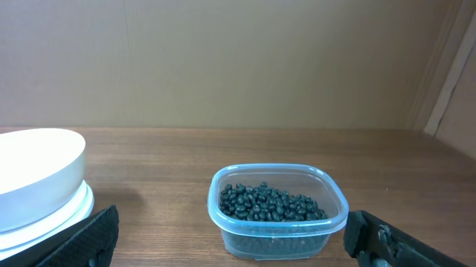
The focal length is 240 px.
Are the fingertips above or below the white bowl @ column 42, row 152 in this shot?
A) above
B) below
B) below
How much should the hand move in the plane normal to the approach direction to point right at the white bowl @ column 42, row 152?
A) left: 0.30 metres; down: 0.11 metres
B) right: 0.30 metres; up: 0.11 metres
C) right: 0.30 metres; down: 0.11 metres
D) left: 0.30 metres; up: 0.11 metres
A) left: 0.30 metres; down: 0.11 metres
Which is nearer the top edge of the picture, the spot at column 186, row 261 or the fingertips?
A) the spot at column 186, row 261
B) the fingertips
B) the fingertips
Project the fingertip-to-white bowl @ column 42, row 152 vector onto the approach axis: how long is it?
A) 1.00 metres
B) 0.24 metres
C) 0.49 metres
B) 0.24 metres
